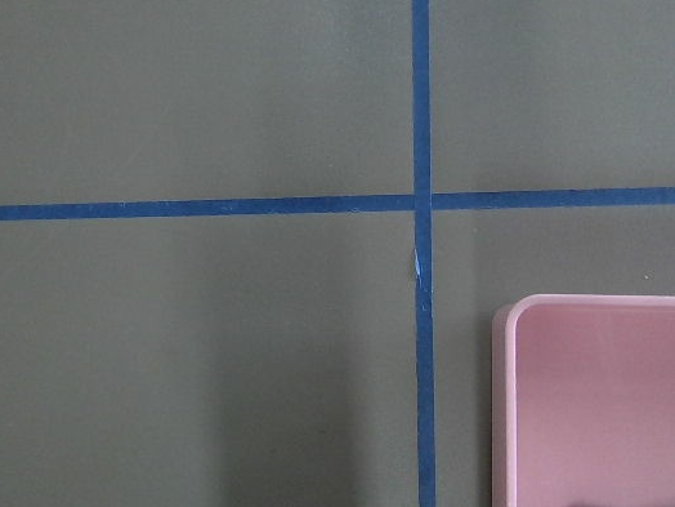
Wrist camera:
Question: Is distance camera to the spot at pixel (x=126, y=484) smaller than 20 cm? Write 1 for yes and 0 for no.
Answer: 0

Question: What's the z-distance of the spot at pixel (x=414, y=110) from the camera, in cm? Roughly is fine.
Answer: 37 cm

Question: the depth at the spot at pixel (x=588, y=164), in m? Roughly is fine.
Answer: 0.36 m

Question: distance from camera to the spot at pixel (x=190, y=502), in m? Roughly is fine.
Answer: 0.38 m

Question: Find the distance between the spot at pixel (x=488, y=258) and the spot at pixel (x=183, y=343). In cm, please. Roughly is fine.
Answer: 20 cm

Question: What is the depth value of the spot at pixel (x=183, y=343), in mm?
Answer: 379 mm

